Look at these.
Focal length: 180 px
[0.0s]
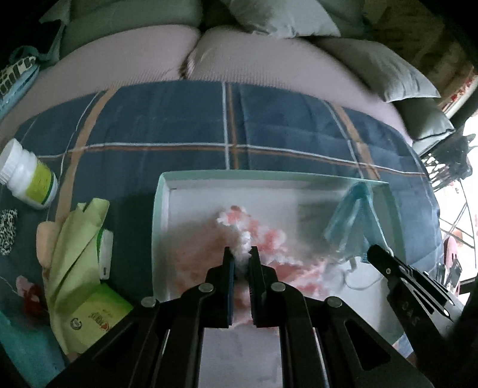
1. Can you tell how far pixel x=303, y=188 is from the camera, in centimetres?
~19.2 centimeters
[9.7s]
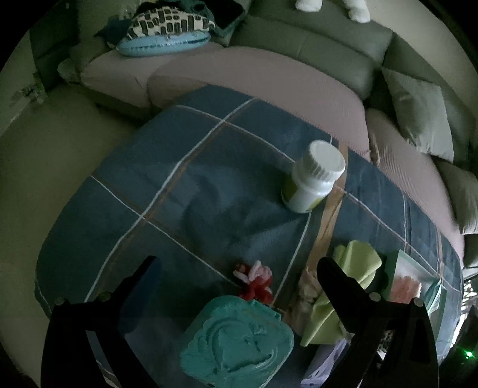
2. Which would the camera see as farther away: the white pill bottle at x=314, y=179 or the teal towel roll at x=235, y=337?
the white pill bottle
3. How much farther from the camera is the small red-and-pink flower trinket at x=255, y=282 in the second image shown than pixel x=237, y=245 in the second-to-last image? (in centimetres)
8.0 centimeters
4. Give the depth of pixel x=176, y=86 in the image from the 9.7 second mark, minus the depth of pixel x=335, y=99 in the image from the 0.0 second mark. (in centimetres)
14.5 centimeters
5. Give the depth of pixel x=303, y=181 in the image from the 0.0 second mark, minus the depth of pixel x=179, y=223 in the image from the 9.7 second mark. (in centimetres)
-4.0 centimeters
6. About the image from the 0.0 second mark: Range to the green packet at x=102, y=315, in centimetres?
~9.7 centimeters
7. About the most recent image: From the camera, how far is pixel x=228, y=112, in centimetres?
~32.7 centimeters
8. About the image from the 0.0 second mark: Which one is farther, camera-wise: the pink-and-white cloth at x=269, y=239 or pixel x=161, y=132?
pixel x=161, y=132
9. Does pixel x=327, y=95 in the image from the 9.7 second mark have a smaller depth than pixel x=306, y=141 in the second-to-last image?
no
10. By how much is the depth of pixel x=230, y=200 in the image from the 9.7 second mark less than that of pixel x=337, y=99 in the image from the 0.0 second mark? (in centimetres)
7.8 centimeters
